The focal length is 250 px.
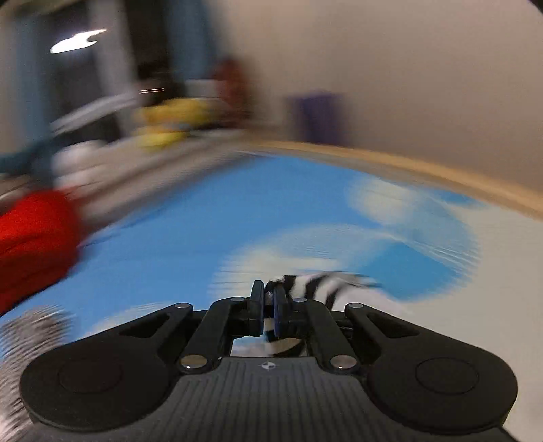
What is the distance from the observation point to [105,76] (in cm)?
137.6

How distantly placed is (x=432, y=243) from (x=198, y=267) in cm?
40.2

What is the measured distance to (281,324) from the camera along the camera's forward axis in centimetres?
9.1

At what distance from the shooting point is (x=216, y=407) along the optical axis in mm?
41

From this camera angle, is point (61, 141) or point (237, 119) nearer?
point (237, 119)

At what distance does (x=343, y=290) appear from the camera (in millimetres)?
309

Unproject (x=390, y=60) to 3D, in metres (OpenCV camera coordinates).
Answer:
(0.448, -0.629, 0.720)

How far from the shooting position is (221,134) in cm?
114.4

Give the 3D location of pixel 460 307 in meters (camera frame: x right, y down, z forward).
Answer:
(0.227, 0.094, 0.230)

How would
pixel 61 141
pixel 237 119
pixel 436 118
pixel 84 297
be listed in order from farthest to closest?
1. pixel 61 141
2. pixel 237 119
3. pixel 436 118
4. pixel 84 297

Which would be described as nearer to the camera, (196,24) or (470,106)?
(470,106)

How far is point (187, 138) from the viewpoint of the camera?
114.9cm

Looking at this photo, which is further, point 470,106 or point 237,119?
point 237,119

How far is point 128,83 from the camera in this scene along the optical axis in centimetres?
149.3

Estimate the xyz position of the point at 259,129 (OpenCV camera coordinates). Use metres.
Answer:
(-0.054, -0.500, 1.214)

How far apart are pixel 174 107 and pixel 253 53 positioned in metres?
0.48

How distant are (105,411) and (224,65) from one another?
1424 millimetres

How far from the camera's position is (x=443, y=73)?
0.57 m

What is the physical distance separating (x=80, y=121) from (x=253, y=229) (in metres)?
1.83

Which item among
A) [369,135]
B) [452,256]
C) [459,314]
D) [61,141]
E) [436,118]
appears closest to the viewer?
[459,314]

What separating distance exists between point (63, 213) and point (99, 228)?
0.20 metres

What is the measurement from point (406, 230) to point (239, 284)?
0.949 feet

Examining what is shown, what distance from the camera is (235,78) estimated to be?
3.502 ft
